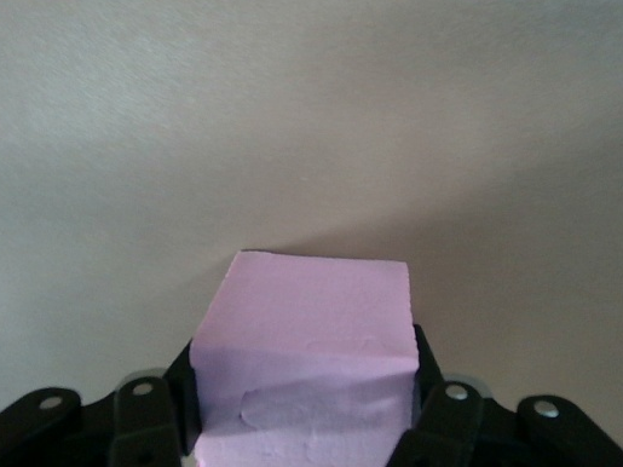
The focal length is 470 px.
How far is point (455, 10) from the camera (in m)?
0.150
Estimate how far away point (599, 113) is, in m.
0.157
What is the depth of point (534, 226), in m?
0.169
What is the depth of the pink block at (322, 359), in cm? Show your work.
Physical size ≈ 5.9 cm
Edge pixels: (191, 359), (416, 359)
Size in pixels = 416 - 191 = 225 px
Distance = focal length · physical size / size in pixels = 470 · 5.9 / 225 = 12.3 cm
